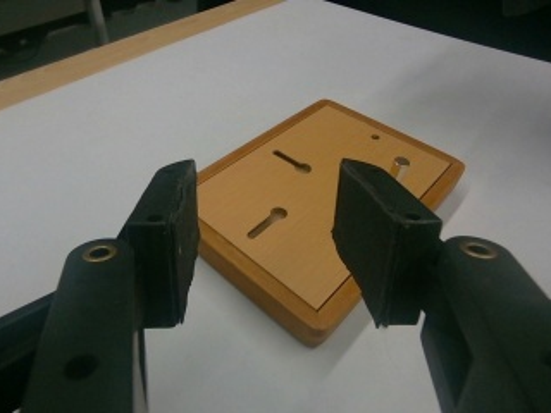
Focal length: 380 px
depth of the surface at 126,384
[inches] Its depth is about 1.9 inches.
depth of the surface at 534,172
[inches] Its depth is about 11.8 inches.
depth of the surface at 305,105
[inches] Its depth is about 13.5 inches.
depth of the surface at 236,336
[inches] Its depth is about 7.2 inches.
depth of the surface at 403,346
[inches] Its depth is about 7.5 inches.
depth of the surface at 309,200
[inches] Its depth is about 8.9 inches.
